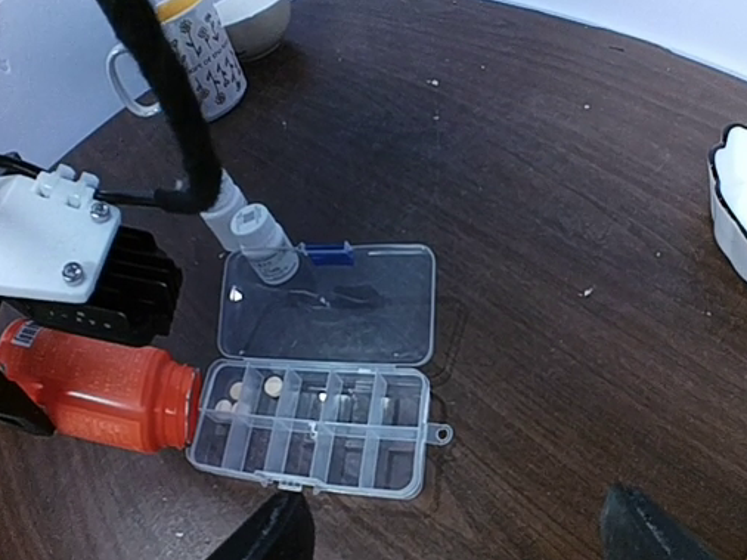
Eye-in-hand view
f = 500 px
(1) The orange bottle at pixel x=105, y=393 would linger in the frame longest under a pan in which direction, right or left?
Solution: Left.
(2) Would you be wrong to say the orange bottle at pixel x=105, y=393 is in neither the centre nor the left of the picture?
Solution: Yes.
